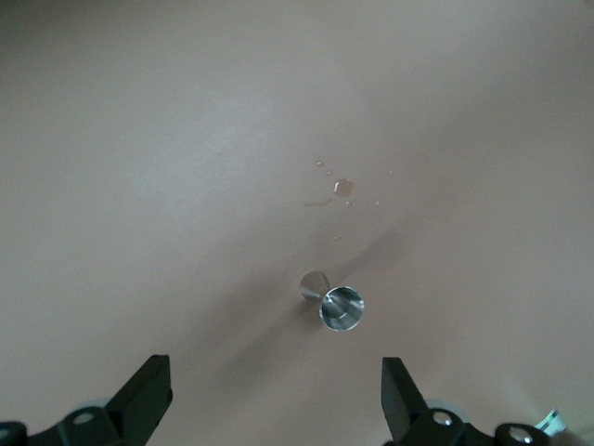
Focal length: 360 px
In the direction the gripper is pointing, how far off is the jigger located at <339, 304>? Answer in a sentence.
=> The jigger located at <339, 304> lies ahead of the gripper tips, along the gripper axis, by 23.5 cm.
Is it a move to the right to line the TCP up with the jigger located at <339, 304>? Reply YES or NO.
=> YES
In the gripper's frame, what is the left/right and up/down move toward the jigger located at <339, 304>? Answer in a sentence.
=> To line the gripper up with the jigger located at <339, 304> in its own frame, it should move 5.4 cm right and 4.5 cm down.
